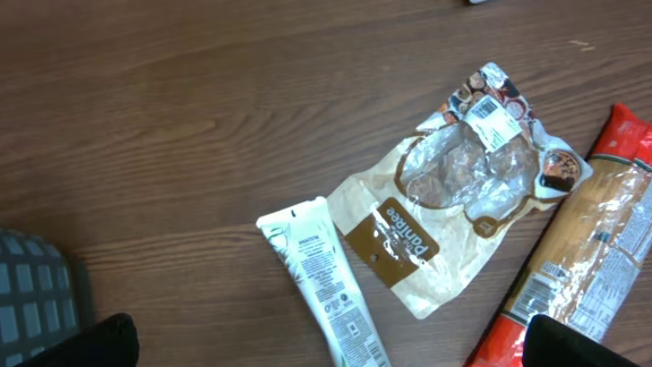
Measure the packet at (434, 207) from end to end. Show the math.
Real size ≈ 21.8 cm
Opposite edges: (370, 265), (535, 117)
Apparent size = √((535 − 370)² + (265 − 117)²) = 222 px
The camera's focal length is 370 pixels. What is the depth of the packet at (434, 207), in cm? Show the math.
Depth = focal length × real size ÷ apparent size = 370 × 21.8 ÷ 222 = 36.3 cm
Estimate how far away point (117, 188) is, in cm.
40.9
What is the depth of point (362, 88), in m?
0.408
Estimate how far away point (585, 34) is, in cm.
40.0
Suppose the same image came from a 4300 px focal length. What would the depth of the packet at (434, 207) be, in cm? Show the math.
Depth = focal length × real size ÷ apparent size = 4300 × 21.8 ÷ 222 = 422.3 cm
